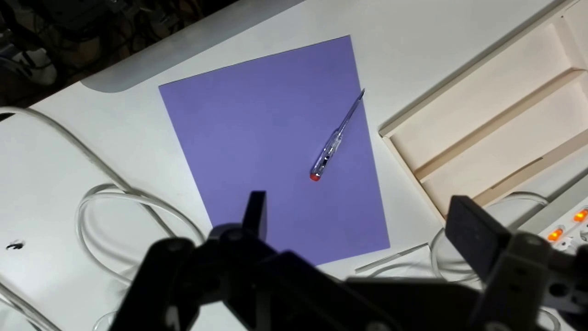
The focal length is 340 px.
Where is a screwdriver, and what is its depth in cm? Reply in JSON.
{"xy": [333, 141], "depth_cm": 47.1}
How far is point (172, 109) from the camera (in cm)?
45.6
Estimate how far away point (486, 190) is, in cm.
49.9
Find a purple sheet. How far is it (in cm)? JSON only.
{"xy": [258, 111], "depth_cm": 45.8}
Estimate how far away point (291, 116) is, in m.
0.461
